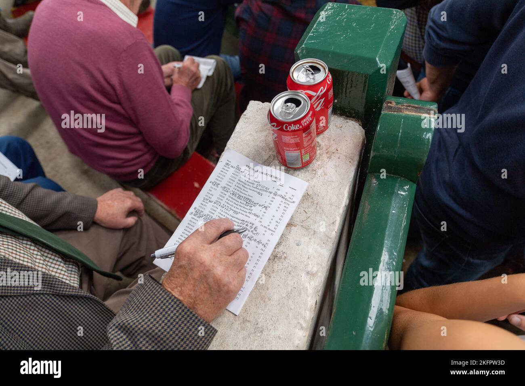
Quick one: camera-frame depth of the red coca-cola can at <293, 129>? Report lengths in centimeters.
62.2 centimeters
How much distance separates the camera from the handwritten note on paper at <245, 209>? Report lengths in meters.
0.684 meters
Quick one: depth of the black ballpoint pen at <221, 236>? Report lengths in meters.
0.651 meters
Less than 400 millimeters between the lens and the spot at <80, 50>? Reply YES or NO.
NO
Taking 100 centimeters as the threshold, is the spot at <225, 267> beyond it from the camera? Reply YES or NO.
NO
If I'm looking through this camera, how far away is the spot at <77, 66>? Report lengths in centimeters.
82.9 centimeters
